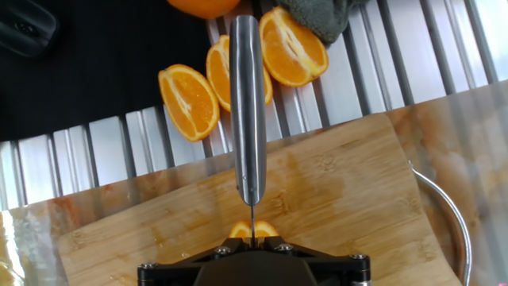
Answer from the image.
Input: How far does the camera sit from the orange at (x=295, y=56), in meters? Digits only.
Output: 0.324
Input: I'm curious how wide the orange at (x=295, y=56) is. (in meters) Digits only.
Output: 0.051
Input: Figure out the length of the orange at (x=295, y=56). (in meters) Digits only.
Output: 0.074
